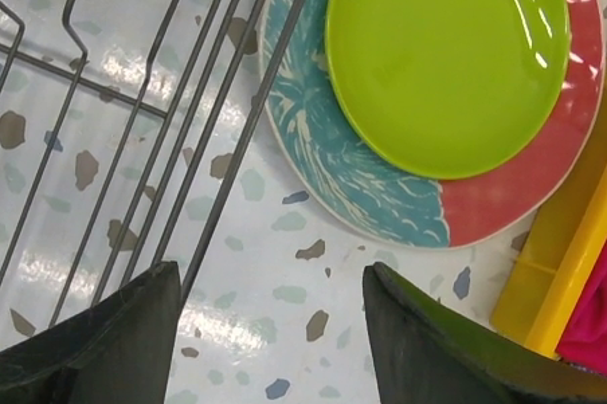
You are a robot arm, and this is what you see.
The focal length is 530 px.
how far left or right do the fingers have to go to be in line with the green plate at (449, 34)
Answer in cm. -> 10.2 cm right
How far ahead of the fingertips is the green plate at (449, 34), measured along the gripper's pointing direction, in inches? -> around 7.5 in
